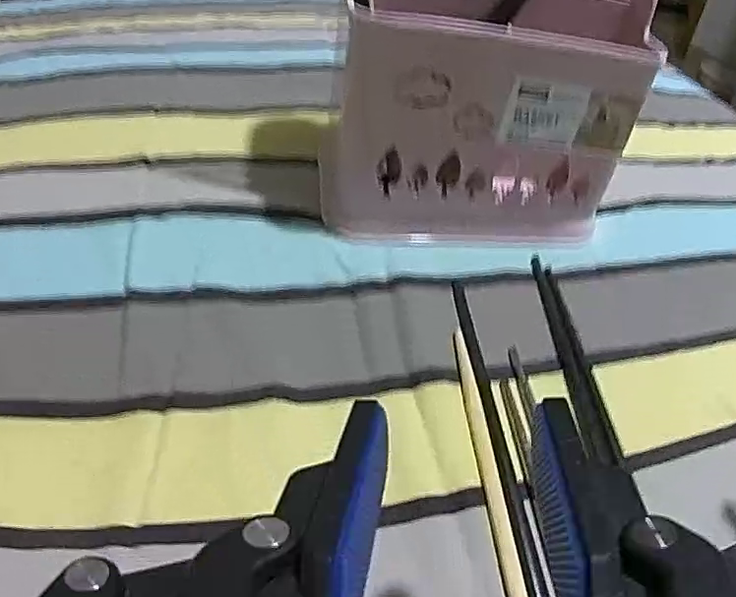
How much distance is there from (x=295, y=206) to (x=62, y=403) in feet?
0.487

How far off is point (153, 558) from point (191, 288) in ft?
0.383

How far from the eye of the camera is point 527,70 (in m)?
0.233

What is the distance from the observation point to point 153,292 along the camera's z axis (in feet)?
0.810

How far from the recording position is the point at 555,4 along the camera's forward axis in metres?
0.254

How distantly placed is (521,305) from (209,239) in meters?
0.145

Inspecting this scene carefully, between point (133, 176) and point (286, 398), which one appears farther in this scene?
point (133, 176)

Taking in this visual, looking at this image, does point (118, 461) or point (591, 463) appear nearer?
point (591, 463)

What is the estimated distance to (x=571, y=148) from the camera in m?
0.266

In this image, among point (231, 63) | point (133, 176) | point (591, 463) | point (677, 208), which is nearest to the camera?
point (591, 463)

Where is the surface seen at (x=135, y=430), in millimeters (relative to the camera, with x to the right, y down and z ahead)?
(-84, 47, 203)

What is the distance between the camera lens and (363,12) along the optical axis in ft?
0.708

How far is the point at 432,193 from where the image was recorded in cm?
27.8

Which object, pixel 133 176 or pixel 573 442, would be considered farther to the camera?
pixel 133 176

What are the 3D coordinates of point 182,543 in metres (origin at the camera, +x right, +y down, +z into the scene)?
(-0.061, 0.078, 0.177)

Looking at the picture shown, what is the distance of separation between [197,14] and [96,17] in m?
0.097

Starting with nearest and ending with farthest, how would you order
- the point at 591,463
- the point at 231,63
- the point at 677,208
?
the point at 591,463, the point at 677,208, the point at 231,63

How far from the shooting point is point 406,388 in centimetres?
23.0

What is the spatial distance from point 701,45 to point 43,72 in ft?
10.614

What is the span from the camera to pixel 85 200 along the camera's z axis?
28.1 cm

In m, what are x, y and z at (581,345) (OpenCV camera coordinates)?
(0.093, 0.022, 0.254)

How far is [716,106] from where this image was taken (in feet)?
1.507

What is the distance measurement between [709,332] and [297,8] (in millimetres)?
450
